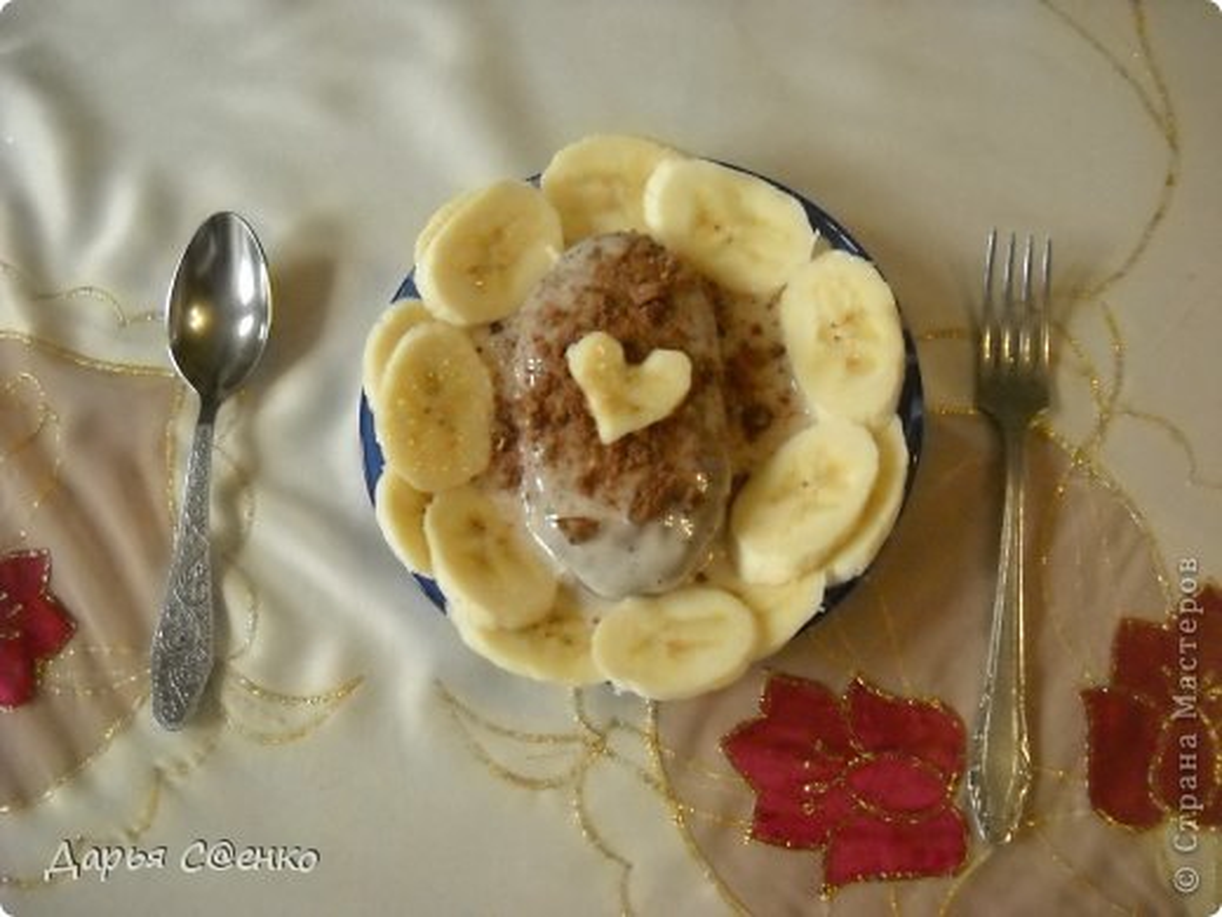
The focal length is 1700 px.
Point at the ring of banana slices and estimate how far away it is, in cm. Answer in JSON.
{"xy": [776, 492], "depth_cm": 46.5}
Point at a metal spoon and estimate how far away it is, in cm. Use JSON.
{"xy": [217, 375], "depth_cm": 50.9}
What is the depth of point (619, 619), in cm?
45.6
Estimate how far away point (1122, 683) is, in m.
0.48
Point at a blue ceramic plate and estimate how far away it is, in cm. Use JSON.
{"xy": [905, 398], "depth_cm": 47.8}
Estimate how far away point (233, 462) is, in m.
0.51
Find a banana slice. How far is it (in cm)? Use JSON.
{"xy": [844, 337], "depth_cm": 47.2}
